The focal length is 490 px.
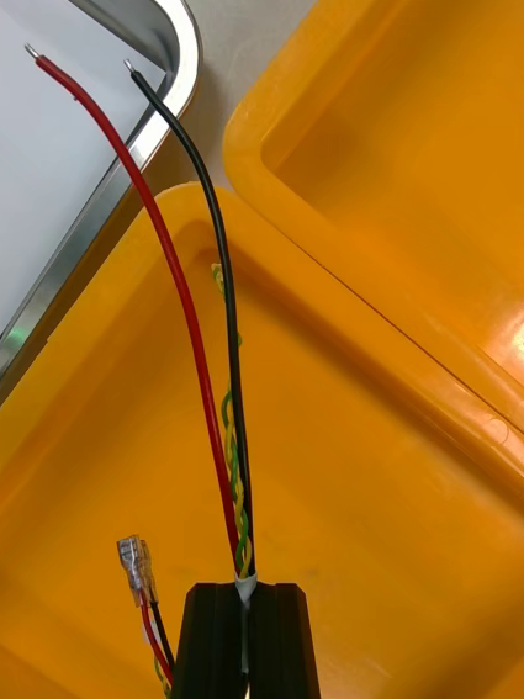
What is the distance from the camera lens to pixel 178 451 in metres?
0.271

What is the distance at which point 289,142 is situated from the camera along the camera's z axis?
0.236 metres

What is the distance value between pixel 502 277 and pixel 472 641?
0.218 metres

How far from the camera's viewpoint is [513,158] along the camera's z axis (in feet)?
0.847

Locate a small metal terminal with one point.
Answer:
(135,565)

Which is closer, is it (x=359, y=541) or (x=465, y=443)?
(x=465, y=443)

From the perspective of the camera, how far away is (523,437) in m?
0.209

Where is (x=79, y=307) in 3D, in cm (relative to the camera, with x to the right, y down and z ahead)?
(-7.3, -1.7, 19.4)

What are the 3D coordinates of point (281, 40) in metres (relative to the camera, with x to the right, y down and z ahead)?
(0.010, -0.157, 0.249)

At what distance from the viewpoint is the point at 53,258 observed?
0.254m

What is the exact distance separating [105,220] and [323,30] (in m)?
0.126

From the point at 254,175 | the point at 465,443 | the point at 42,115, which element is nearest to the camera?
the point at 254,175

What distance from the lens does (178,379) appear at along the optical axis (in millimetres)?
266

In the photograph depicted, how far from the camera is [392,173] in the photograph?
0.257m

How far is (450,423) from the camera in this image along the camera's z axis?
0.691 ft

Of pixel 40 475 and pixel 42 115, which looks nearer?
pixel 42 115

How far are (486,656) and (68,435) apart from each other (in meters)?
0.284

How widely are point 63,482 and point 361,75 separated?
10.66 inches
